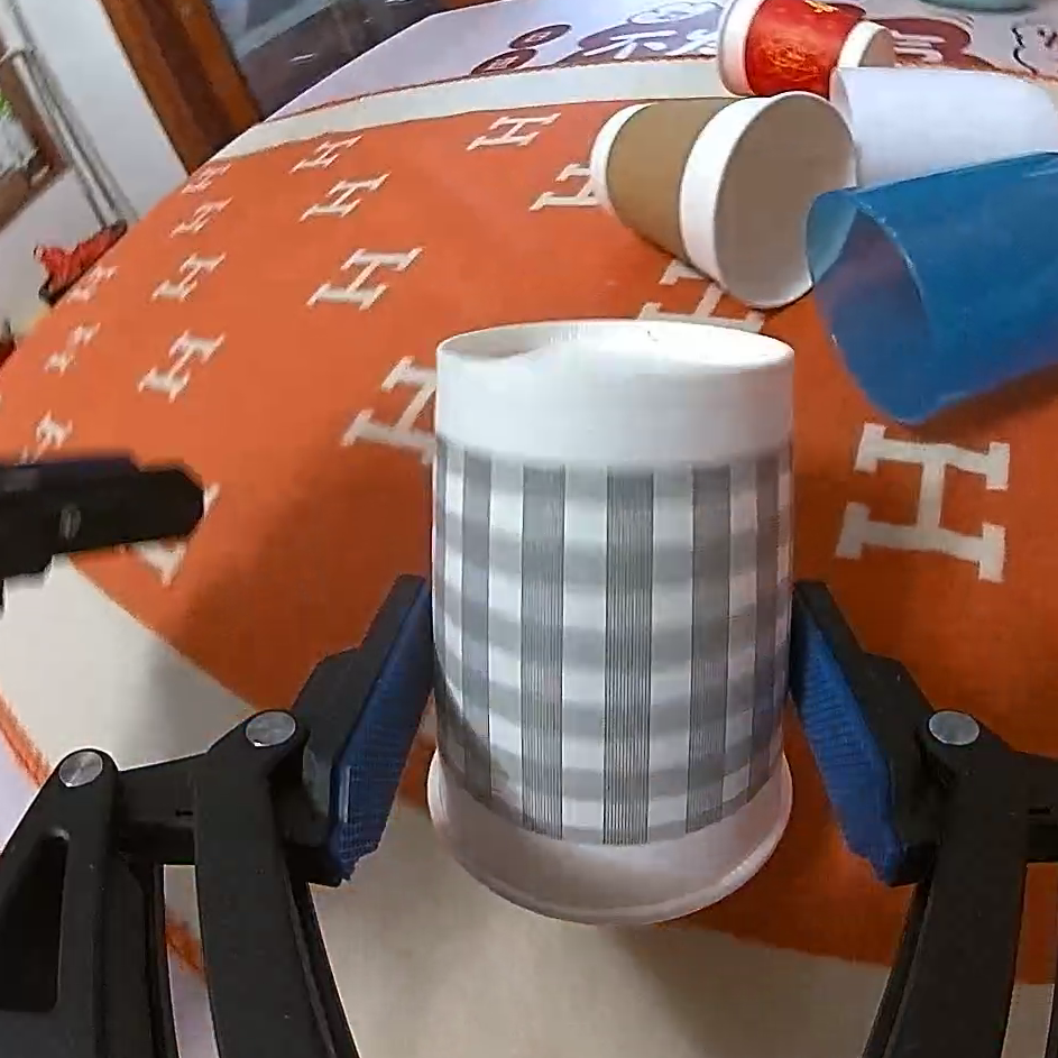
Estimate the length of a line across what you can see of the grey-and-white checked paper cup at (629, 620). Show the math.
Physical size ≈ 5.3 cm
Edge pixels: (434, 620), (791, 621)
Size in the image = √((791 − 434)² + (621 − 620)²) = 357 px
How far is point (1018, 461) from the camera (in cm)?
17.2
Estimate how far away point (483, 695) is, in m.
0.090
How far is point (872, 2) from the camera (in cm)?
47.7
